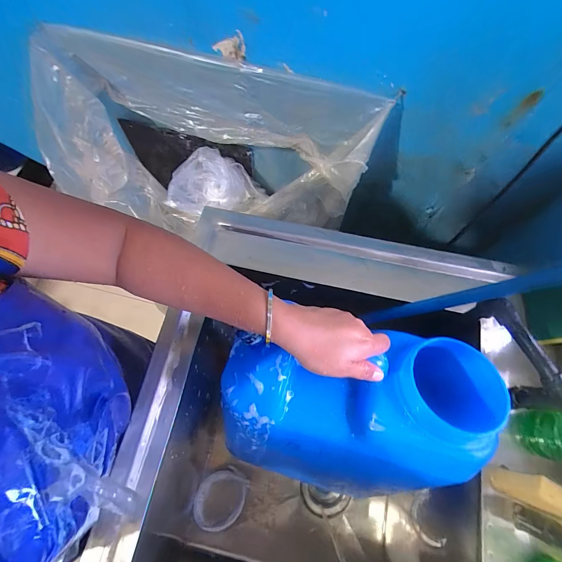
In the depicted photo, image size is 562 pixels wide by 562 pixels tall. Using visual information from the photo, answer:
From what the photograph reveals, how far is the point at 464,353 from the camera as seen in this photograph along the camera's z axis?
381 mm

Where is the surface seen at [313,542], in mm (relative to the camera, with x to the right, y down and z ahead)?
(68, 556, 678)

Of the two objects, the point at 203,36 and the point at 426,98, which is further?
the point at 203,36

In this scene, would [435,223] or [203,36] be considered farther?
[435,223]

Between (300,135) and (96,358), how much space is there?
49.3cm

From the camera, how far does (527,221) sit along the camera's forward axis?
24.02 inches

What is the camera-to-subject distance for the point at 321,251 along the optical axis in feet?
1.805

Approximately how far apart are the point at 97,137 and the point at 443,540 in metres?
1.053

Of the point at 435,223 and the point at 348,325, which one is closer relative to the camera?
the point at 348,325

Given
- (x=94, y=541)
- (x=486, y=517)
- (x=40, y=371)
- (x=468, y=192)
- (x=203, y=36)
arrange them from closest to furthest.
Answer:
(x=40, y=371) < (x=94, y=541) < (x=486, y=517) < (x=203, y=36) < (x=468, y=192)

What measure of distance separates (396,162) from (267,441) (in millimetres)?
560

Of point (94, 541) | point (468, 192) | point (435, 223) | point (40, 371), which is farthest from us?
point (435, 223)

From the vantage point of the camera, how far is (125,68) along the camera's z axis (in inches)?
22.95

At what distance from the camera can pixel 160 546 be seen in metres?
0.658

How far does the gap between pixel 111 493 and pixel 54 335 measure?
0.139 meters

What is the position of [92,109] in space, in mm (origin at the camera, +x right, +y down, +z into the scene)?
(-360, -327, 608)

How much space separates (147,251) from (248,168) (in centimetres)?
47.1

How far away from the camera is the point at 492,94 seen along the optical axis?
1.510ft

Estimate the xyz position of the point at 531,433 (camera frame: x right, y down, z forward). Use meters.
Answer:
(0.346, 0.211, 0.441)

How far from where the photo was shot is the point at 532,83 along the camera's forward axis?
0.430 m

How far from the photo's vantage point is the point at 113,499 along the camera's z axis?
263 millimetres

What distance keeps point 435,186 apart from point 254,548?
2.794 feet

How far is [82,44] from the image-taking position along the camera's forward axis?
1.853ft
